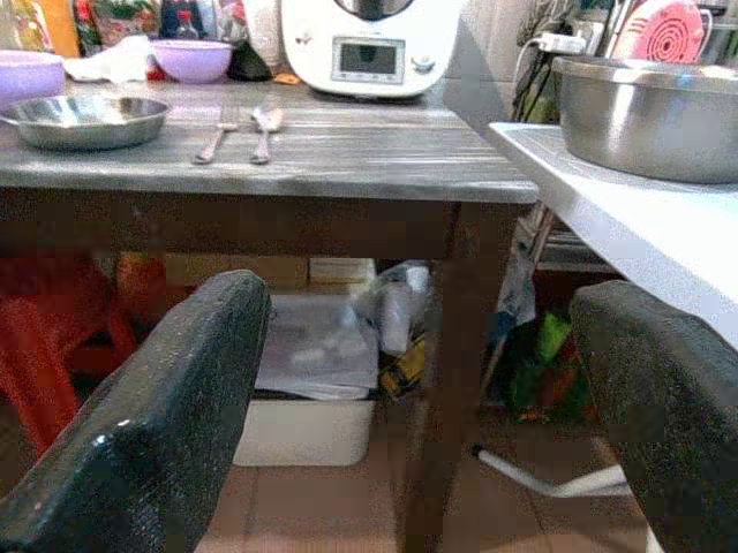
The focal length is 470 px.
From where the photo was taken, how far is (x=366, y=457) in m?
1.028

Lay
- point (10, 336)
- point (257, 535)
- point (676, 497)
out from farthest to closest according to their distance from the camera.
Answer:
point (257, 535), point (10, 336), point (676, 497)

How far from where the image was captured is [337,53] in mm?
769

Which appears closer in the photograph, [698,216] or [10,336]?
[698,216]

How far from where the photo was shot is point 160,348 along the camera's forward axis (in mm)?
67

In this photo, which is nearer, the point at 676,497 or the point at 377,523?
the point at 676,497

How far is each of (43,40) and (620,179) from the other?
36.98 inches

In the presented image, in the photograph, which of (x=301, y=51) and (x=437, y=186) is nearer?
(x=437, y=186)

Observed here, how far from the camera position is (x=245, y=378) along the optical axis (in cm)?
8.5

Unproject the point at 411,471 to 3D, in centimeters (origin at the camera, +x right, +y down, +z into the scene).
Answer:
(6.4, 31.9, 73.8)

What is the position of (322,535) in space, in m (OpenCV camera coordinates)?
(-0.090, 0.497, 0.874)

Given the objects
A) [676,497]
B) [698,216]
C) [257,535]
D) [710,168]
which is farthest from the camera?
[257,535]

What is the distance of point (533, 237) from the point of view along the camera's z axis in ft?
2.727

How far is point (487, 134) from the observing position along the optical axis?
74.0 centimetres

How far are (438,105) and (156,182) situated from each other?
0.532m

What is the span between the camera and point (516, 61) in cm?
106.2

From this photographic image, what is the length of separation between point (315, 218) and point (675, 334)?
1.380 ft

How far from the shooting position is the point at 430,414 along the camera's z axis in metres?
0.638

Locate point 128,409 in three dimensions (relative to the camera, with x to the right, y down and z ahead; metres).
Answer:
(-0.029, 0.017, 0.056)

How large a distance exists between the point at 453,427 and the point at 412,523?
0.242 metres

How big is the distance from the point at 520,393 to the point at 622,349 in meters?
1.047

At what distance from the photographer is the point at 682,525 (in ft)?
0.220

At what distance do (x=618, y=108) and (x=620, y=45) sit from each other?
0.889 ft
